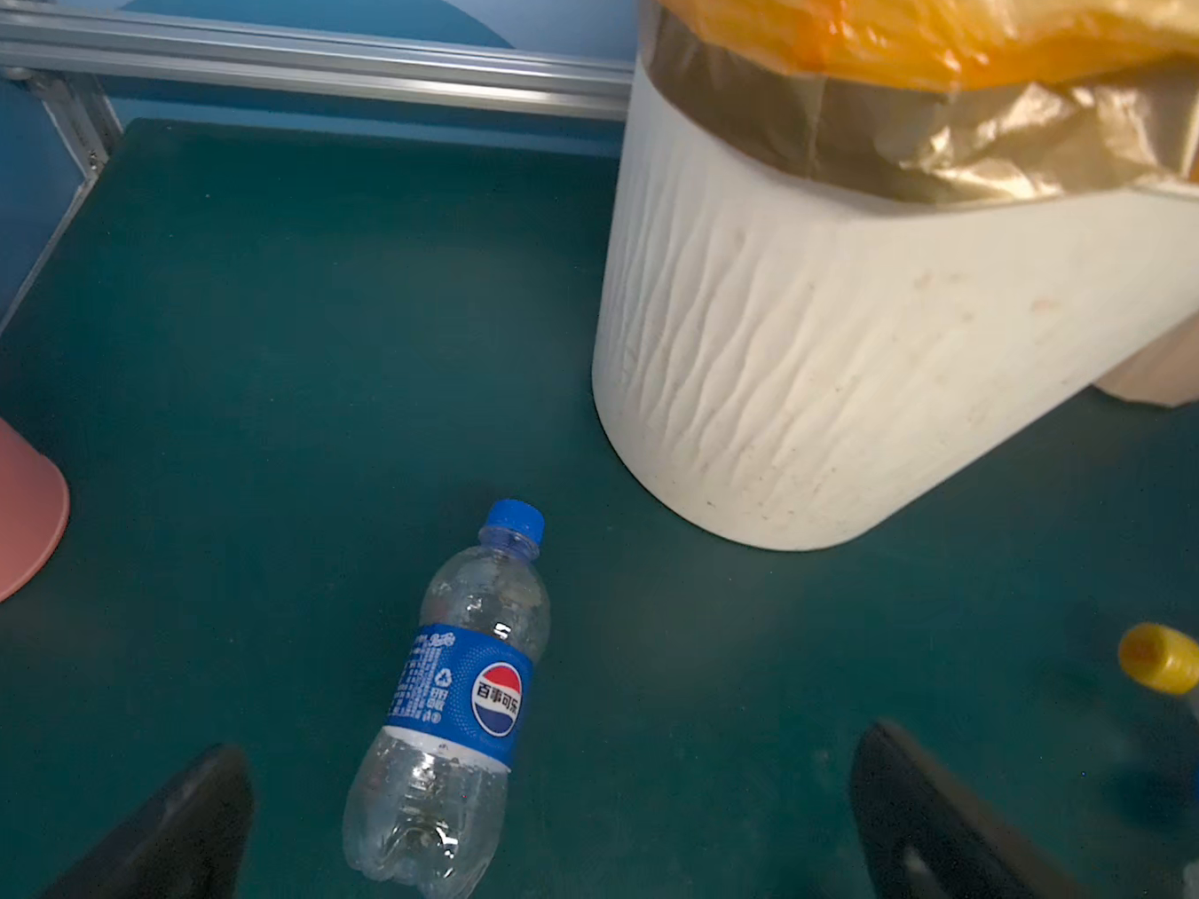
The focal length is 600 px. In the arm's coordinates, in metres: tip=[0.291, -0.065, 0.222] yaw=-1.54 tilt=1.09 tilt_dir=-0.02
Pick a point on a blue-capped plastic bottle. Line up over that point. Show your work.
Blue-capped plastic bottle: at (424, 808)
Going straight down, the gripper lands at: (485, 836)
Gap right in the image ≈ -0.024 m
Gap up in the image ≈ 0.009 m
Image right, in the arm's axes = (cos(yaw), sin(yaw)) = (cos(-1.54), sin(-1.54)) = (0.031, -1.000)
Image up, in the arm's axes = (-sin(yaw), cos(yaw)) = (1.000, 0.031)
Move = gap right × image right + gap up × image up = -0.024 × (0.031, -1.000) + 0.009 × (1.000, 0.031) = (0.008, 0.024) m
Target = tip + move = (0.291, -0.065) + (0.008, 0.024) = (0.299, -0.041) m
Length of the move = √(0.008² + 0.024²) = 0.025 m
Lined up already (within 0.02 m)? 0.025 ≥ 0.02, so no
